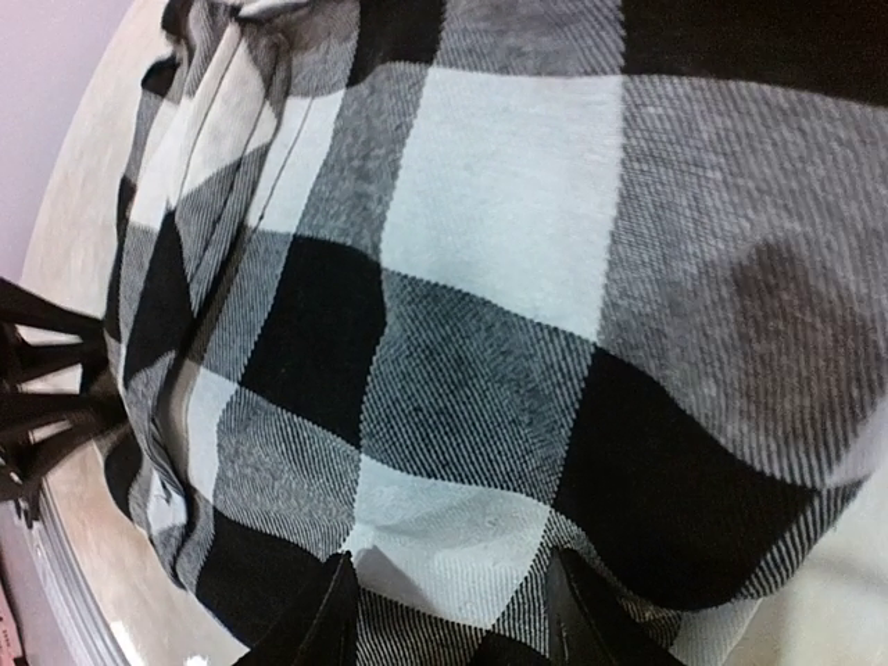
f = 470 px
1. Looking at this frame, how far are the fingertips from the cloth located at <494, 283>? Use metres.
That's about 0.063 metres.
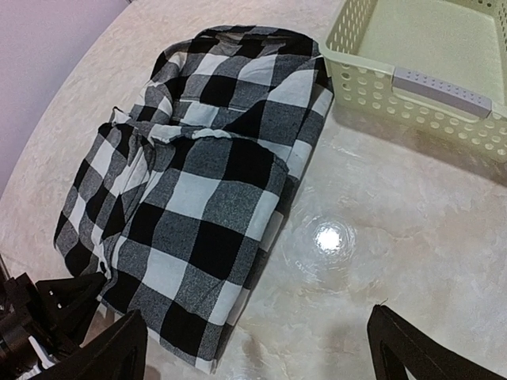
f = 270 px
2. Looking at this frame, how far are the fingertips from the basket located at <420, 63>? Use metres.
That's about 0.317 metres.
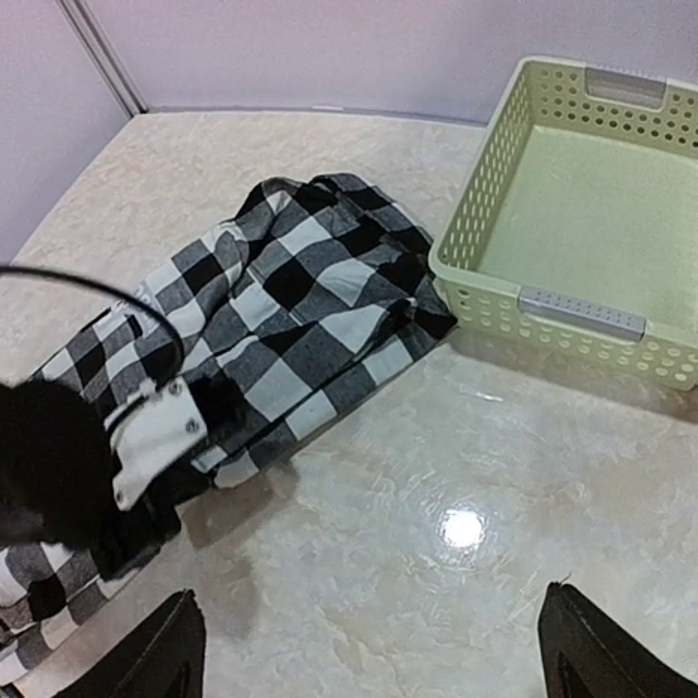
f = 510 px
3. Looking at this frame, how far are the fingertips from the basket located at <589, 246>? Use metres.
That's about 0.387 metres.
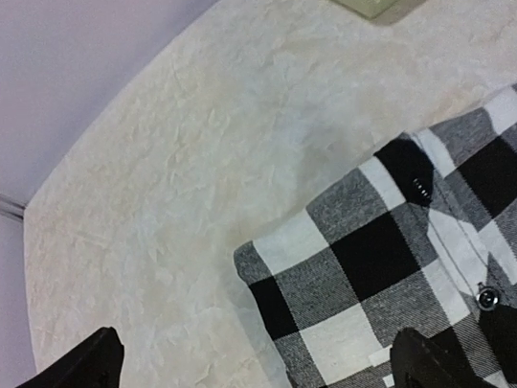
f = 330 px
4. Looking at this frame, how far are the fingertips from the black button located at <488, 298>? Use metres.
That's about 0.121 metres.
